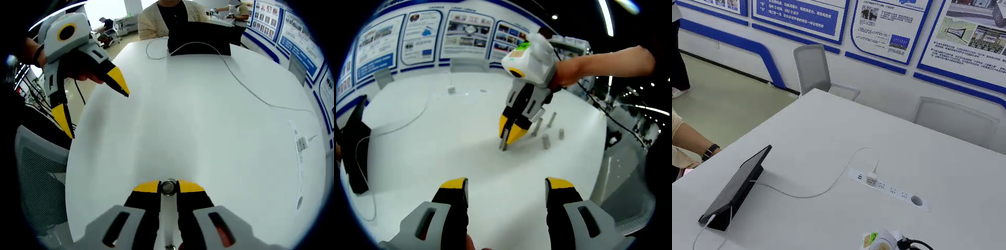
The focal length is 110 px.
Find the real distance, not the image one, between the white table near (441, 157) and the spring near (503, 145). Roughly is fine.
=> Approximately 13 cm.
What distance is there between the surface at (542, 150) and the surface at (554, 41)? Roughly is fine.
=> ~288 cm
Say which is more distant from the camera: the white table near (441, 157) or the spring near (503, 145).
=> the spring
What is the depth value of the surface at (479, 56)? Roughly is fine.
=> It's 186 cm away.
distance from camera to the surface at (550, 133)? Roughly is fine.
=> About 35 cm from the camera.
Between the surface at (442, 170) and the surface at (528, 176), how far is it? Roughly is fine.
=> That's roughly 17 cm.
